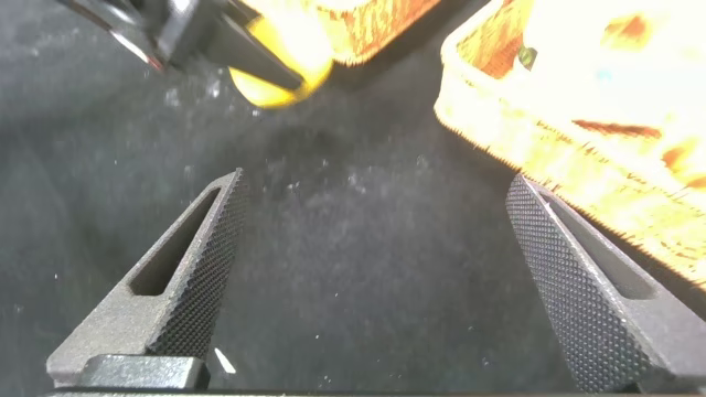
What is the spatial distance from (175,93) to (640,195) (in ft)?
1.416

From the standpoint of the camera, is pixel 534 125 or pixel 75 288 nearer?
pixel 534 125

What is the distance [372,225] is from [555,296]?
7.74 inches

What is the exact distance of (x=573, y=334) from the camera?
93 millimetres

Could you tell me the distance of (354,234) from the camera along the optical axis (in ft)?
0.959

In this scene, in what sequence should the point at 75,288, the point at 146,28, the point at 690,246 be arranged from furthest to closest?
the point at 75,288, the point at 690,246, the point at 146,28

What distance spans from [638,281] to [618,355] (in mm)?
22

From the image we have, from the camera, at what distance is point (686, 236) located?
0.738ft

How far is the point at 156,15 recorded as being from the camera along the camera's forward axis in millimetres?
204

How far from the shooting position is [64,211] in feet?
1.098

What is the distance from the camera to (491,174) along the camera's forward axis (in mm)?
303

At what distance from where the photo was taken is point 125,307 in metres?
0.080

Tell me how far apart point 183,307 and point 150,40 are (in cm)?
19.0

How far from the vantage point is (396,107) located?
350 mm

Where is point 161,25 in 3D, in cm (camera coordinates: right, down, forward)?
(-10.9, -10.2, 20.5)

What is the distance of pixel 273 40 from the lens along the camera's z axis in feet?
0.808

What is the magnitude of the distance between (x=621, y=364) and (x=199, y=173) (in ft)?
1.106

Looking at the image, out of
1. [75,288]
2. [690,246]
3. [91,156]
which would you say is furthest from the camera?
[91,156]

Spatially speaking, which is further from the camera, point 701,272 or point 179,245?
point 701,272

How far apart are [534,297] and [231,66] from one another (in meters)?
0.258

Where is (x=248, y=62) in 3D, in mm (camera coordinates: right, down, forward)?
(-64, -88, 225)

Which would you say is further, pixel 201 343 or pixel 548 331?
pixel 548 331

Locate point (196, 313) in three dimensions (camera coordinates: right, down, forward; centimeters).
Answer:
(-3.9, 2.9, 9.1)
